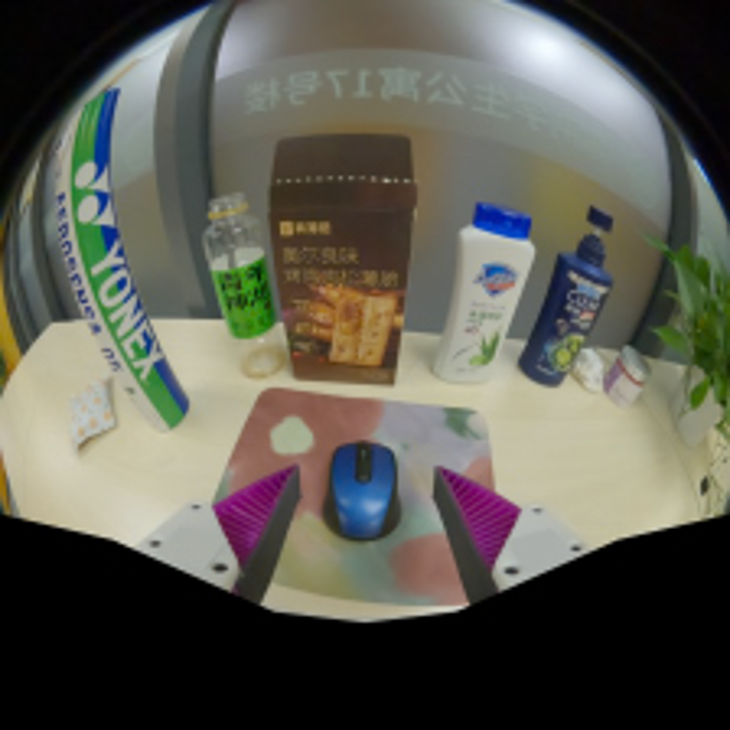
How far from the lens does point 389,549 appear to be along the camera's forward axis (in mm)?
193

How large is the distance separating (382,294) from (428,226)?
0.229 metres

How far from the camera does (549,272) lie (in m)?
0.412

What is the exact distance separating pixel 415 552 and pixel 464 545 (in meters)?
0.128

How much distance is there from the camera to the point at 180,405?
0.277m

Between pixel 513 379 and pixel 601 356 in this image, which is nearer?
pixel 513 379

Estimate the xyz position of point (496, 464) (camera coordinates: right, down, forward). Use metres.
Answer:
(0.131, 0.100, 0.251)

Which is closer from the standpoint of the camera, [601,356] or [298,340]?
[298,340]

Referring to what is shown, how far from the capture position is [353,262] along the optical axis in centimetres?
22.7

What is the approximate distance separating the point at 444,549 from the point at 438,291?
39.9 cm

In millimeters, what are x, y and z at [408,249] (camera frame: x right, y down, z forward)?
(35, -93, 216)

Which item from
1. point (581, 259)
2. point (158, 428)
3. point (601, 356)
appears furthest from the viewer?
point (601, 356)

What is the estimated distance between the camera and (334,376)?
32.2 cm

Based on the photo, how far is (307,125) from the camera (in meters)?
0.295

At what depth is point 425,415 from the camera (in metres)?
0.294

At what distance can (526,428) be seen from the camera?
280 millimetres

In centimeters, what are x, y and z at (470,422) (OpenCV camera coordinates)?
(11.3, 6.2, 28.6)

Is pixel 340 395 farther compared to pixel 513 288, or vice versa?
pixel 340 395

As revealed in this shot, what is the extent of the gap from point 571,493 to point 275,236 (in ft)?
1.243

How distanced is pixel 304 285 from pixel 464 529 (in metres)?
0.224

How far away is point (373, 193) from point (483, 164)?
26.8cm

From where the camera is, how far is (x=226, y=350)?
373 mm

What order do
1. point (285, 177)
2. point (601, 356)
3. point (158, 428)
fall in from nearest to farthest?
point (285, 177) < point (158, 428) < point (601, 356)
